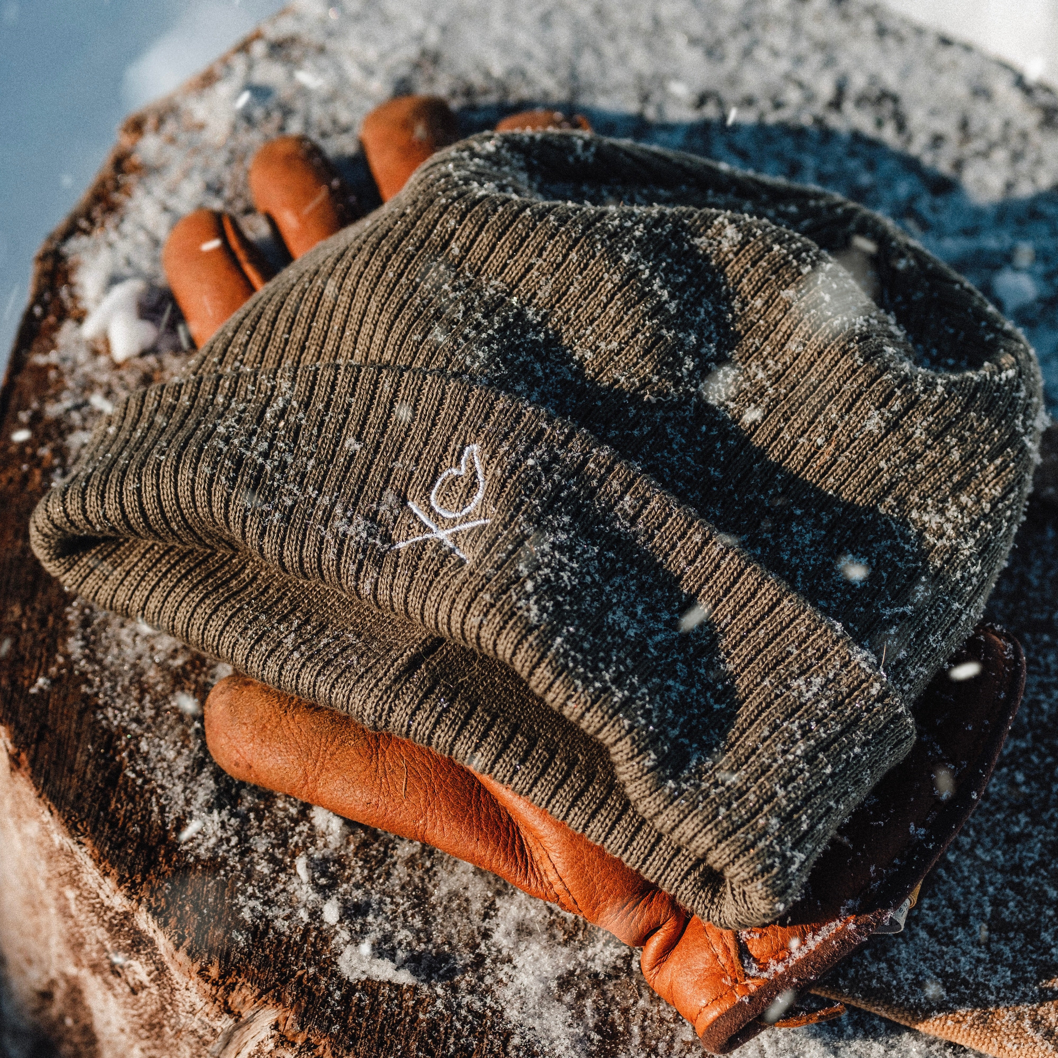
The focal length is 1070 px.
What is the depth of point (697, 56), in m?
0.394
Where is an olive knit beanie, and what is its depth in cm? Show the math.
Pixel: (587, 495)
Edge pixels: (84, 458), (1009, 525)
Size in the image = √((1009 - 84)² + (525 - 458)²) = 927 px
Physical size ≈ 23.4 cm
Depth = focal length × physical size / size in the image = 1070 × 23.4 / 927 = 27.0 cm
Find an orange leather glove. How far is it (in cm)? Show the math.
Pixel: (527, 833)
Edge pixels: (164, 255), (838, 1011)
Size in the image = √((838 - 164)² + (1011 - 255)²) = 1013 px
Physical size ≈ 25.7 cm
Depth = focal length × physical size / size in the image = 1070 × 25.7 / 1013 = 27.1 cm
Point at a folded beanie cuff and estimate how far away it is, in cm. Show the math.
Pixel: (489, 611)
Edge pixels: (95, 433), (870, 788)
Size in the image = √((870 - 95)² + (788 - 433)²) = 852 px
Physical size ≈ 20.4 cm
Depth = focal length × physical size / size in the image = 1070 × 20.4 / 852 = 25.6 cm
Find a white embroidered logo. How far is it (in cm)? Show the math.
Pixel: (445, 510)
Edge pixels: (398, 550), (479, 455)
Size in the image = √((479 - 398)² + (550 - 455)²) = 125 px
Physical size ≈ 3.0 cm
Depth = focal length × physical size / size in the image = 1070 × 3.0 / 125 = 25.7 cm
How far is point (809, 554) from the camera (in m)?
0.271
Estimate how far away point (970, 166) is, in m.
0.383
